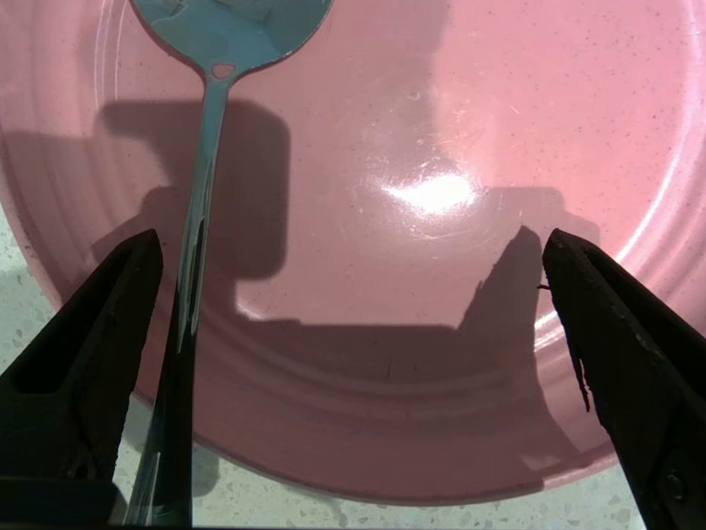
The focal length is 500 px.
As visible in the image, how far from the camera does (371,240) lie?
0.140 meters

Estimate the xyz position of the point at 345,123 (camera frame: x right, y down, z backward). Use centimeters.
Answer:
(-0.3, -3.8, -13.6)

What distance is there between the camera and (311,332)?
13.9cm

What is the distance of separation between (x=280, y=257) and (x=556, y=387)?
3.30 inches

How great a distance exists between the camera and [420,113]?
0.452 feet

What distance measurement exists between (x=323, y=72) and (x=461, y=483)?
0.113m

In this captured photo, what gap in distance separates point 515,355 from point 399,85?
0.082 meters

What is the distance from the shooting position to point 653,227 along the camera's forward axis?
143 mm

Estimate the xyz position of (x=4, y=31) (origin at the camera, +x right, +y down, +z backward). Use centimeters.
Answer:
(-8.0, -5.4, -10.7)

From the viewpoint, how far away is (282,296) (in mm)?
139

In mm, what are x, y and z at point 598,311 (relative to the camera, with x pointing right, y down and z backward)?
(49, 9, -105)

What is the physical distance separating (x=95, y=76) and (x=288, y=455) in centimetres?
10.9

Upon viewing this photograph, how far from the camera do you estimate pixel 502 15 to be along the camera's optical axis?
135mm

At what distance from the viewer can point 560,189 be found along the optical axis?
143 millimetres

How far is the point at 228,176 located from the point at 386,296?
0.055 metres

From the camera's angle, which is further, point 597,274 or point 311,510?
point 311,510

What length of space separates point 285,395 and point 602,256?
8.3cm

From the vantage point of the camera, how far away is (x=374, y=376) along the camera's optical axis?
0.140 meters

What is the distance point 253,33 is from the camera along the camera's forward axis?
0.123 m
